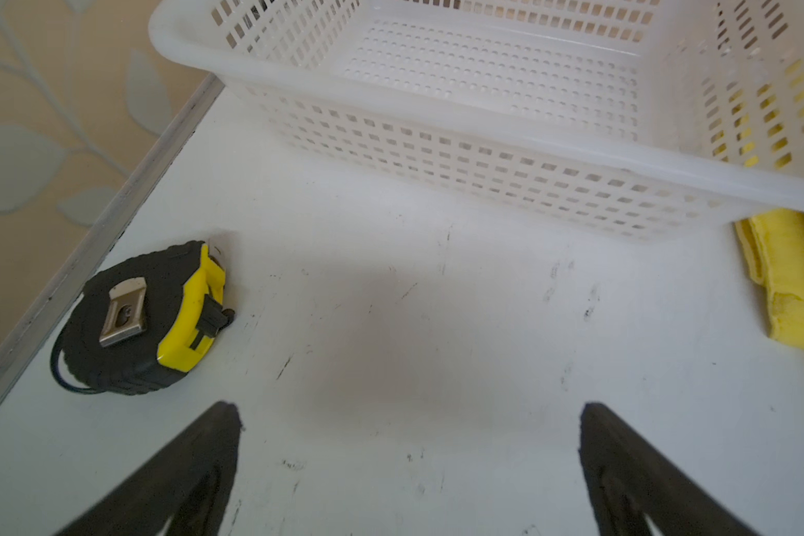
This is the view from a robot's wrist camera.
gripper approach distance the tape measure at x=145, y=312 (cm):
8.3
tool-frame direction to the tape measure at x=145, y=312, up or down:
down
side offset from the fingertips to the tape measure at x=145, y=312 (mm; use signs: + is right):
-137
